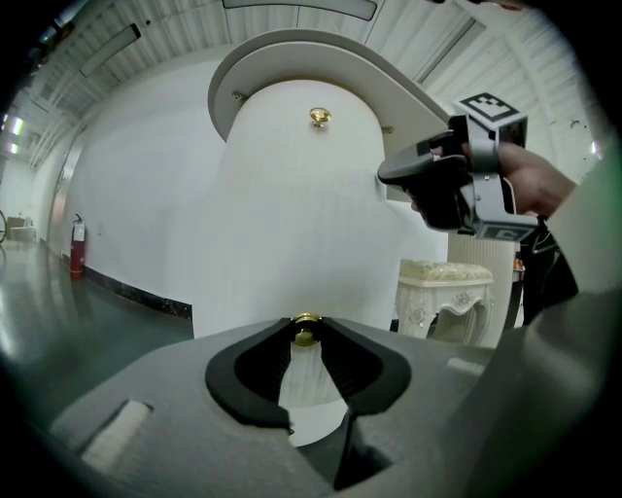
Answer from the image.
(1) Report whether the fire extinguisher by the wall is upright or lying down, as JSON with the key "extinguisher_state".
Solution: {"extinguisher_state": "upright"}
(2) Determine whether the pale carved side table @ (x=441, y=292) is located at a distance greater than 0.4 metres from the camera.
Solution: no
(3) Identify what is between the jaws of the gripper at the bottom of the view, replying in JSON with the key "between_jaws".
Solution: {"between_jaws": "gold-coloured knob"}
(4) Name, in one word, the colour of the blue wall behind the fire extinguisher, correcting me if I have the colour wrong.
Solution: White
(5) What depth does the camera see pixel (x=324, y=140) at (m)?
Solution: 0.156 metres
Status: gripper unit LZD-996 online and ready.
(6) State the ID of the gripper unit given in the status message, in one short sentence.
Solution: The gripper unit ID is LZD-996.
